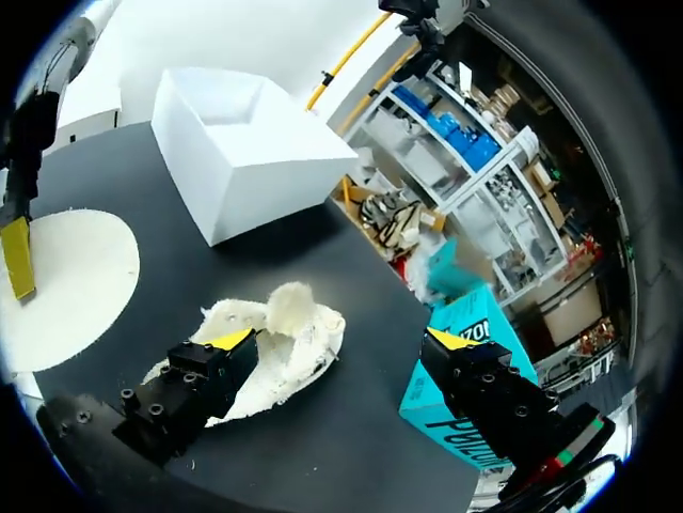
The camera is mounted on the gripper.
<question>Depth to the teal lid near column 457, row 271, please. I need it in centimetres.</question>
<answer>about 149.1 centimetres</answer>
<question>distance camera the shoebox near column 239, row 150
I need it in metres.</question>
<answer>about 0.431 metres</answer>
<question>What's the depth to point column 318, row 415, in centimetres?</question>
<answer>about 23.9 centimetres</answer>
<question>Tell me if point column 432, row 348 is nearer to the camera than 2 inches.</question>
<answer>no</answer>
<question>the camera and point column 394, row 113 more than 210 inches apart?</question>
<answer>no</answer>
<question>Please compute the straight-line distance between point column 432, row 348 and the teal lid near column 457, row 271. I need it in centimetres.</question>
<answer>about 160.6 centimetres</answer>
